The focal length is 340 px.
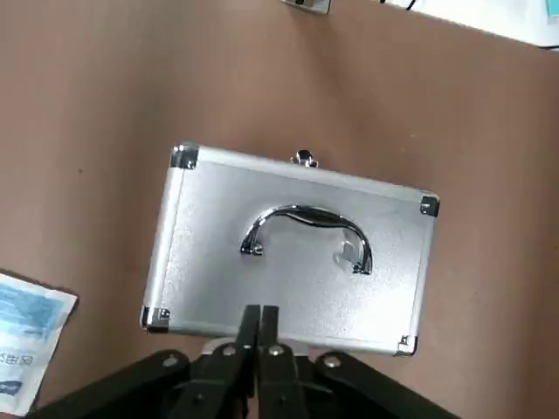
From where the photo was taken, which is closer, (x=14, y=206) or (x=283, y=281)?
(x=283, y=281)

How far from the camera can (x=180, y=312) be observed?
0.273 meters

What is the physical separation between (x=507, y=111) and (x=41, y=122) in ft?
2.091

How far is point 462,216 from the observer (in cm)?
49.7

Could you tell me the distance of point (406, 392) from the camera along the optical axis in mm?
90

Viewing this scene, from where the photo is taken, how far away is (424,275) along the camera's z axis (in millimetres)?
311

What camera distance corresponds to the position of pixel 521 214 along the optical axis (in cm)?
51.6

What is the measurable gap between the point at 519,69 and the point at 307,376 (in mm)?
607

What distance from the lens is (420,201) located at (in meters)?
0.309

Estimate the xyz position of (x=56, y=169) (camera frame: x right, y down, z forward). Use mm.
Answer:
(-265, -53, 396)

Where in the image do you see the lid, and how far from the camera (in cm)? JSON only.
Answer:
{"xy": [288, 253], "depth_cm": 28.8}

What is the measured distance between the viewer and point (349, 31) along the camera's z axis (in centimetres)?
46.2

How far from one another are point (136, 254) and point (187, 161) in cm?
19.6

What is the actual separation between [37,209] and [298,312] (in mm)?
329

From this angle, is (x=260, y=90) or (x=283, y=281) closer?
(x=283, y=281)

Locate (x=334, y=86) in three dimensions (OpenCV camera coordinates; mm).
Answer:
(72, -173, 458)

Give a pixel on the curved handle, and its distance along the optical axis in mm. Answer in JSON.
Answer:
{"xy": [316, 216], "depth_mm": 289}

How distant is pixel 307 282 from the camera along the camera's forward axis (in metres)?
0.292

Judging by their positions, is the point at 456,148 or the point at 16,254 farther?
the point at 456,148
